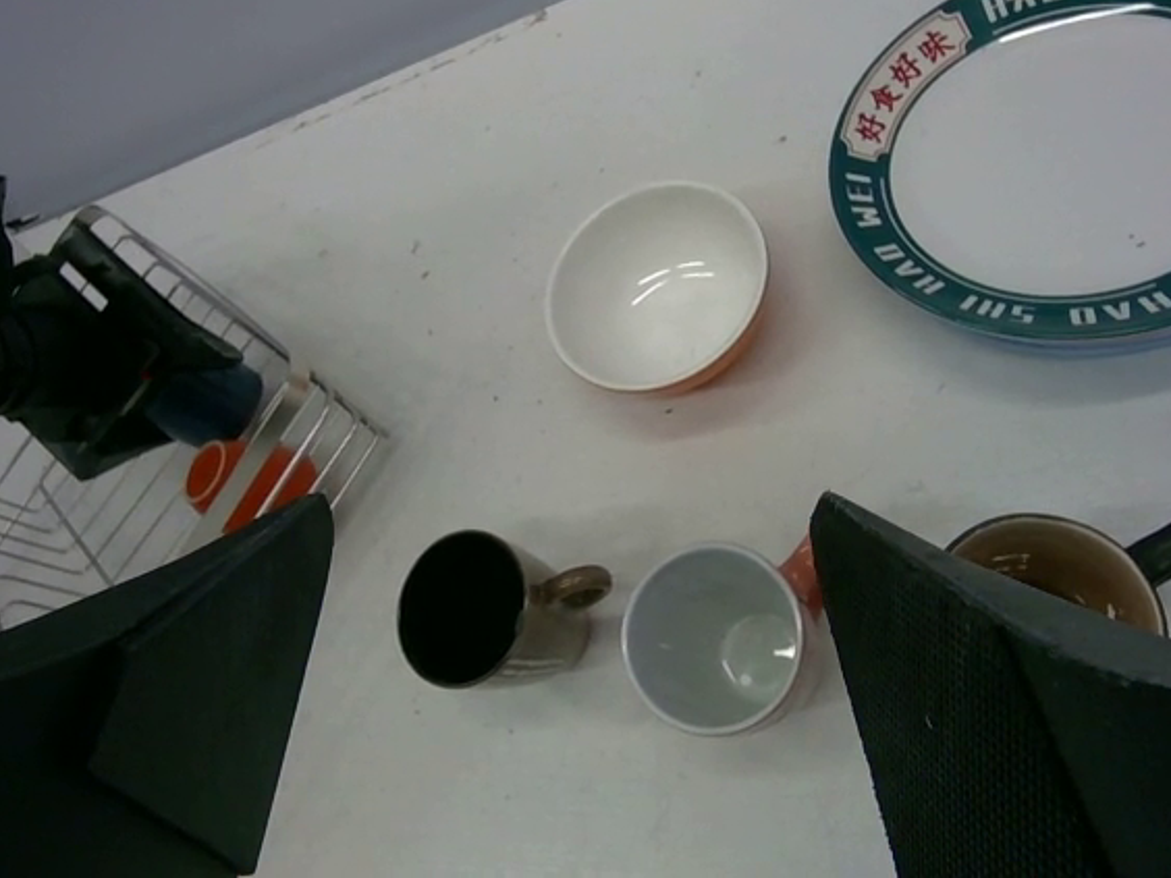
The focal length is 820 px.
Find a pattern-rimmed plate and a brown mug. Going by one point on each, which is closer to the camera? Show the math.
Pattern-rimmed plate: at (1024, 173), depth ≈ 36.4 cm
Brown mug: at (488, 617), depth ≈ 40.4 cm
Comparison: 36.4 < 40.4
Answer: pattern-rimmed plate
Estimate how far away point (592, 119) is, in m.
0.540
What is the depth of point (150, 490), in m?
0.603
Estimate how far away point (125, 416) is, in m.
0.464
